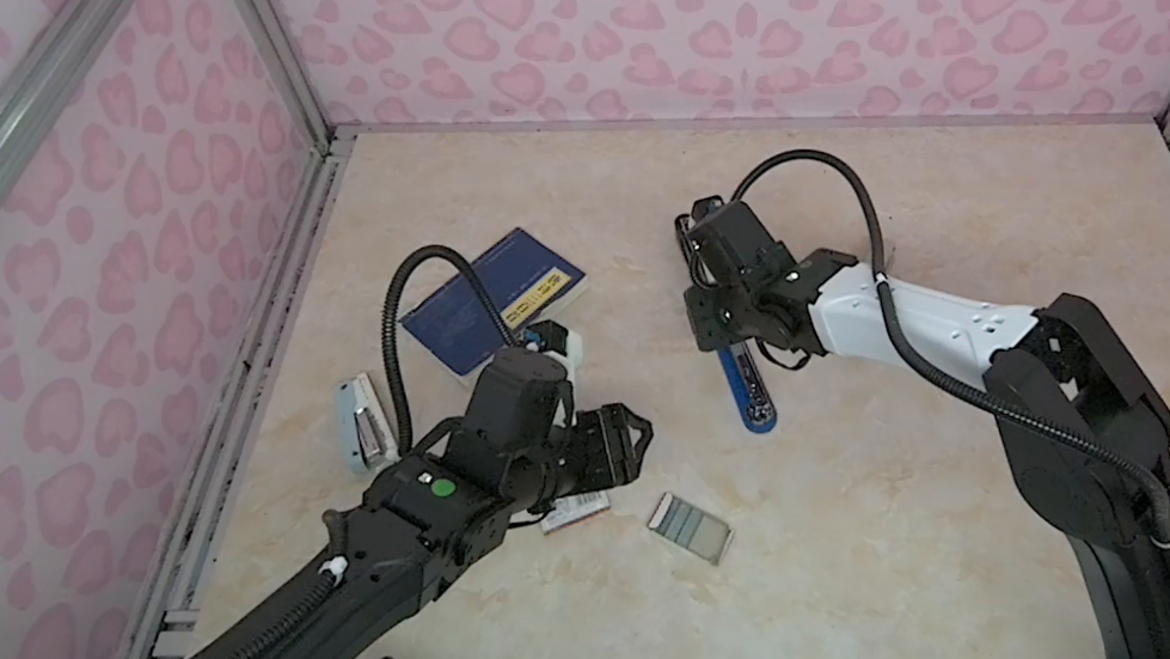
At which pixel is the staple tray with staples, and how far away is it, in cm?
(700, 534), 87.4 cm
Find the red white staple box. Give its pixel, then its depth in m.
(567, 511), 0.883 m
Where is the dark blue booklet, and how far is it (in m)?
(530, 281), 1.050 m
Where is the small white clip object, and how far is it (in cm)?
(365, 421), 94.6 cm
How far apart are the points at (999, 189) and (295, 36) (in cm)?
92.9
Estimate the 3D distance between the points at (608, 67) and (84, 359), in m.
0.661
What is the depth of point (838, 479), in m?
0.916
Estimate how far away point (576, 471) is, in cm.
72.4
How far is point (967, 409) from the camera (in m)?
0.521
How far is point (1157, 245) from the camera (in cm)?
111.0
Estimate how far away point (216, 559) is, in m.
0.867
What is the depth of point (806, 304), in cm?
70.3
